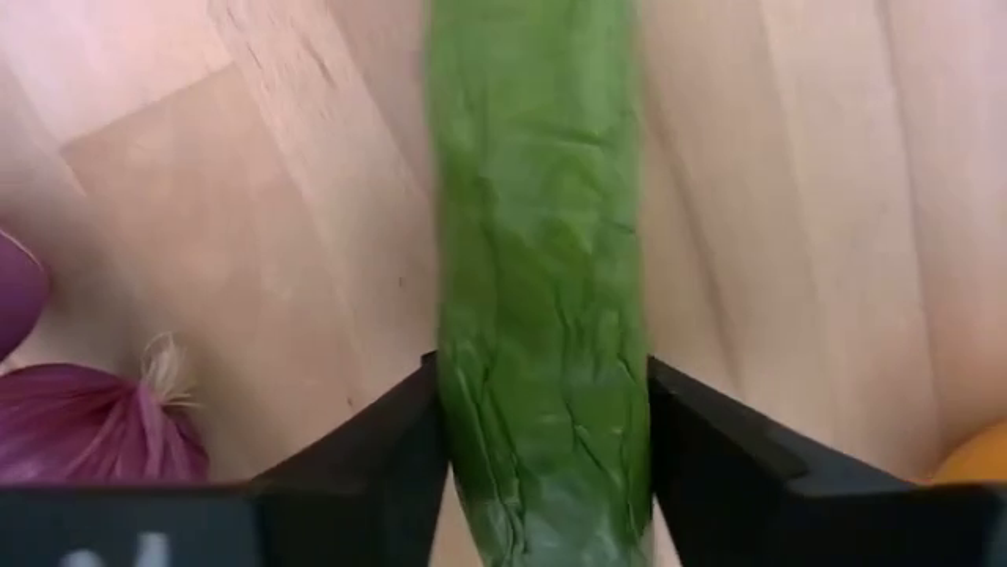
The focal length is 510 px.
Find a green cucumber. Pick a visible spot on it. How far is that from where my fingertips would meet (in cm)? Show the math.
Where the fingertips would meet: pixel (548, 374), depth: about 10.9 cm
Green cucumber: pixel (542, 300), depth: about 7.8 cm
Ahead = object depth - fingertip depth = 7.8 - 10.9 = -3.1 cm
Right of the fingertips: about -0.4 cm
Down from the fingertips: about -1.7 cm
Distance = sqrt(ahead^2 + right^2 + down^2) = sqrt((-3.1)^2 + (-0.4)^2 + (-1.7)^2) = 3.6 cm
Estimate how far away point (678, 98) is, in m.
0.093
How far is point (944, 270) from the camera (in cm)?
9.8
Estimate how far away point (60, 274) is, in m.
0.119
